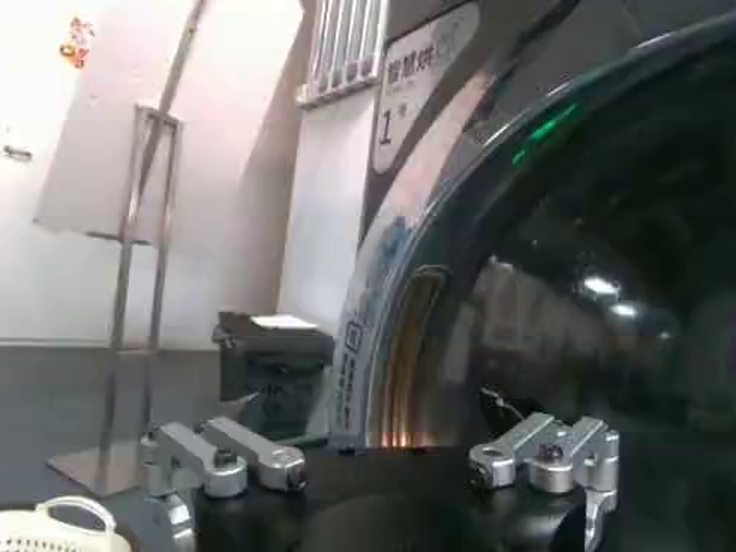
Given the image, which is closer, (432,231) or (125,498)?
(432,231)

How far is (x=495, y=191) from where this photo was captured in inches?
12.98

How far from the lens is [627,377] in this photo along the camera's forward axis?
1.338ft

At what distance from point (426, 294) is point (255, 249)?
3190mm

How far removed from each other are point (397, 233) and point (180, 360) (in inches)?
114.98

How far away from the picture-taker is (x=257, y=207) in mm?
3408

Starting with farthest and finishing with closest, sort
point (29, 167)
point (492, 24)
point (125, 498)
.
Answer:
1. point (29, 167)
2. point (125, 498)
3. point (492, 24)

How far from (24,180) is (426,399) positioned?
330.1cm

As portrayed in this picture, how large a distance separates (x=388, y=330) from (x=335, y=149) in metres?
1.682

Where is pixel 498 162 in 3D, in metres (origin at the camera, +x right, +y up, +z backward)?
(0.082, 0.071, -0.311)

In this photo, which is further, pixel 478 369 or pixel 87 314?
pixel 87 314

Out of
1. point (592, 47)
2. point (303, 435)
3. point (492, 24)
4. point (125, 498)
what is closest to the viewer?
point (592, 47)

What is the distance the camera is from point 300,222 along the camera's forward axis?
6.869 ft

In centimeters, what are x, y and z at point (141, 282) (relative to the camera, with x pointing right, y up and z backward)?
(-141.1, -4.2, -296.9)

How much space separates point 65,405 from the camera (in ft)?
6.113

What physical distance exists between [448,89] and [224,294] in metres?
3.137

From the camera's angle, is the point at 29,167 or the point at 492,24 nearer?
the point at 492,24

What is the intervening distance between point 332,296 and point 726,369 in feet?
4.969

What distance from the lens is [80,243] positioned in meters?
3.025

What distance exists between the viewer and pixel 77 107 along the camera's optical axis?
1206 millimetres

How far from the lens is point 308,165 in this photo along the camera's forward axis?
208.5 cm

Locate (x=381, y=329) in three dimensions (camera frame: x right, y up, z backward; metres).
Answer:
(0.009, -0.038, -0.352)

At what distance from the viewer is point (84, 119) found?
4.042 feet
